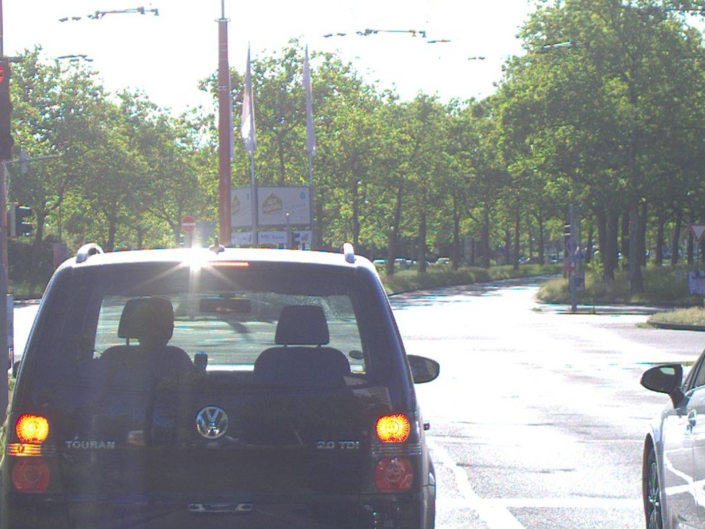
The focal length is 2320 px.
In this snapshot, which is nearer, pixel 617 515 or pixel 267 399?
pixel 267 399

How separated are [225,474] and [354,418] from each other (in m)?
0.52

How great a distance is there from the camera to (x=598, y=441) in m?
21.6

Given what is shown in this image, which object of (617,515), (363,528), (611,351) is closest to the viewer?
(363,528)

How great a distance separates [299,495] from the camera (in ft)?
27.8

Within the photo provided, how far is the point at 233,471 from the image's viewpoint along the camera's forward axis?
859 centimetres

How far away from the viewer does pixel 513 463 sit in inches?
746

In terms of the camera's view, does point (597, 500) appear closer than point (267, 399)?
No

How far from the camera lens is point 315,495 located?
27.6ft

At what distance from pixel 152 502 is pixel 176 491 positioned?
0.13 meters

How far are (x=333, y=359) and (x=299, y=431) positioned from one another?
32 cm

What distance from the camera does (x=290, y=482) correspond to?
8504 millimetres

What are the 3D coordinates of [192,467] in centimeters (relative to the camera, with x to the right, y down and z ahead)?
(-59, 74, 851)

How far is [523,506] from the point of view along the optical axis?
50.3ft

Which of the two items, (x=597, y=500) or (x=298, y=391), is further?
(x=597, y=500)

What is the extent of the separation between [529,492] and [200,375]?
6467 mm

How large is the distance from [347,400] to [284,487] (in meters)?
0.41

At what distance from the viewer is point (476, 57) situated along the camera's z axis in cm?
4139

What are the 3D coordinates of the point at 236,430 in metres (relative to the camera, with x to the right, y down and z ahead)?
(-0.43, 0.61, 8.54)

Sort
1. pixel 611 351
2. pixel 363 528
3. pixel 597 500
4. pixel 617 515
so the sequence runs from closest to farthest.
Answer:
pixel 363 528 → pixel 617 515 → pixel 597 500 → pixel 611 351

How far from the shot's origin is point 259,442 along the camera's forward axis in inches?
333

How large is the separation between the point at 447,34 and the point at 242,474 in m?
29.0

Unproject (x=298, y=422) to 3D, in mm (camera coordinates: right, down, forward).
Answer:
(-198, 576, 8477)
